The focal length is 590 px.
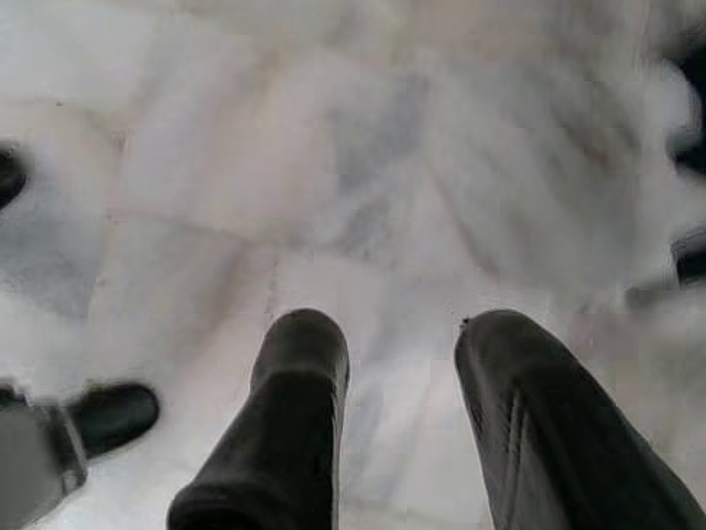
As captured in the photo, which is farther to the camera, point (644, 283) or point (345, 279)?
point (644, 283)

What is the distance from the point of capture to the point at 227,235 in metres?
0.704

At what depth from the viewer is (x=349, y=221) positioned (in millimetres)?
743

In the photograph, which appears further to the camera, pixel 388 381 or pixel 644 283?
pixel 644 283

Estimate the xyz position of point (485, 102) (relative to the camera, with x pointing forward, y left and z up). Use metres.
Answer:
(0.842, -0.184, 0.227)

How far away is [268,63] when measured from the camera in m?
0.756

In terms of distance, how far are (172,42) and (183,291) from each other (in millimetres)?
314

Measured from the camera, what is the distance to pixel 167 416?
0.652 meters

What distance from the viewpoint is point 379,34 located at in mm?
810

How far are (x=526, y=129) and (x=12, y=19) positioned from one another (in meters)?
0.684

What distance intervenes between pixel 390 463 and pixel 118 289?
1.252ft

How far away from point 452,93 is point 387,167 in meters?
0.154

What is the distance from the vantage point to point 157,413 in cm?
65.0

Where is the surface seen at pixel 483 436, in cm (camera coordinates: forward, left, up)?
(8.6, -1.9, -2.5)

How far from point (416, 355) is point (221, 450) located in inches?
26.68

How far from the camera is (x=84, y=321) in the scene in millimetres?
653

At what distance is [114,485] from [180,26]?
558 mm

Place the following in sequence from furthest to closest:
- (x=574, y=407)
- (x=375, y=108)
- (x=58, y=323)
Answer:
(x=375, y=108)
(x=58, y=323)
(x=574, y=407)

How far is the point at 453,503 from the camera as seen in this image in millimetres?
714

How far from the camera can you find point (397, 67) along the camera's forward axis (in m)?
0.808

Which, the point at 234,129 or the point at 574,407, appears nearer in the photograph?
the point at 574,407

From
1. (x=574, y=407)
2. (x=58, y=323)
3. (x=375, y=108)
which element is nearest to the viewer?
(x=574, y=407)

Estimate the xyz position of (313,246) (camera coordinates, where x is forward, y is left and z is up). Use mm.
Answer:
(726, 50, 23)
